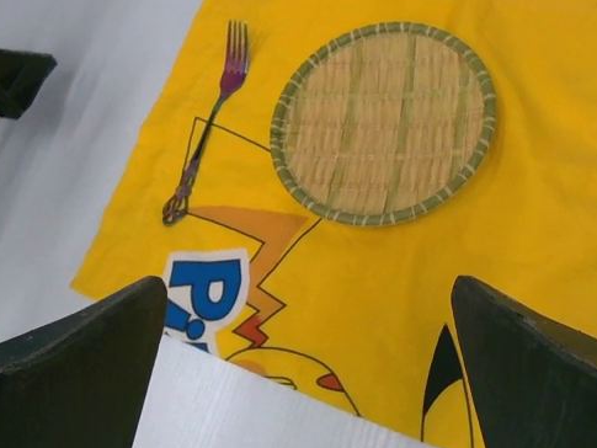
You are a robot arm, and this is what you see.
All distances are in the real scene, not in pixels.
**distance the spot at (538, 437) and the spot at (392, 96)**
331mm

**Could you check which is nearer to the camera, the spot at (260, 128) or the spot at (406, 326)?**
The spot at (406, 326)

**How far apart, point to point, are the spot at (425, 94) and the spot at (403, 89)?**
19mm

**Of the spot at (392, 96) and the spot at (140, 19), which sits deeper in the scene?**
The spot at (140, 19)

